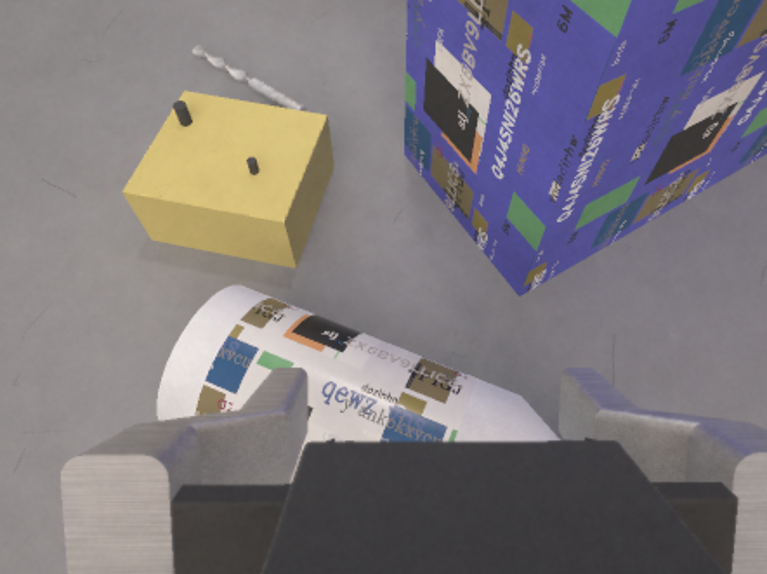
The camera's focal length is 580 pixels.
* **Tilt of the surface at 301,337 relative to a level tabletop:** 23 deg
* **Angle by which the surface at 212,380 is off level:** 26 deg
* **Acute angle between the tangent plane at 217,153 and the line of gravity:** 90 deg
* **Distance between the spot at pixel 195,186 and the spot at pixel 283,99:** 0.099m
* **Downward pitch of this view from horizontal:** 61 deg
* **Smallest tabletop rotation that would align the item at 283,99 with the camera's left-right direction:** 38 deg
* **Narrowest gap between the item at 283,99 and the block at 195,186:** 0.030m
